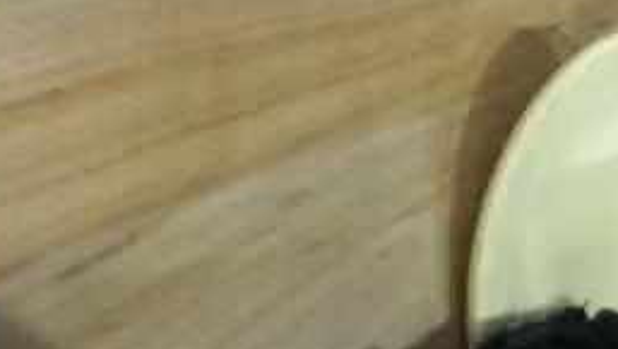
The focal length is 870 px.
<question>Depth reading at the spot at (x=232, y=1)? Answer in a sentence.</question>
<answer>The spot at (x=232, y=1) lies at roughly 0.135 m from the camera.</answer>
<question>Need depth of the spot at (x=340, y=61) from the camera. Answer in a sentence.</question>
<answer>From where the picture was taken, the spot at (x=340, y=61) is about 0.155 m away.</answer>
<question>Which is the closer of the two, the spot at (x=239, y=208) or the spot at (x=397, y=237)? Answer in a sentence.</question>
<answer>The spot at (x=239, y=208) and the spot at (x=397, y=237) differ in depth, and the closer of them is the spot at (x=239, y=208).</answer>
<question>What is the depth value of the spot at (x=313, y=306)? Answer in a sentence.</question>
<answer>The camera sees the spot at (x=313, y=306) at a depth of 0.147 m.</answer>
